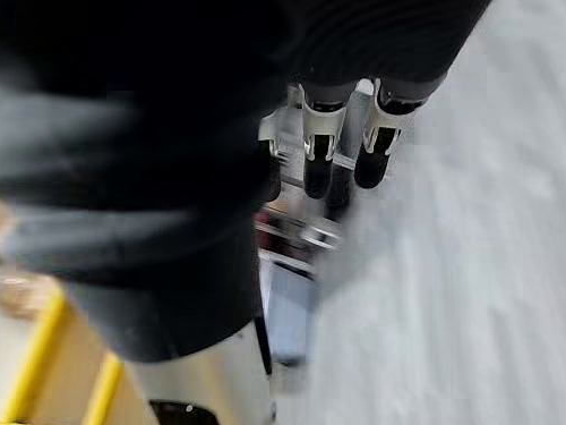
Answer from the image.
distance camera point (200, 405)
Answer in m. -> Roughly 0.075 m
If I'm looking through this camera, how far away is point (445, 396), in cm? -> Roughly 82.9 cm
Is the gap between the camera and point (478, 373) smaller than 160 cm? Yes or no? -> Yes
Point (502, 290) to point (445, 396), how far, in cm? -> Roughly 31.5 cm
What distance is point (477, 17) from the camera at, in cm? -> Roughly 7.1 cm
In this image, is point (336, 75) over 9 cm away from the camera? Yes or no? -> No
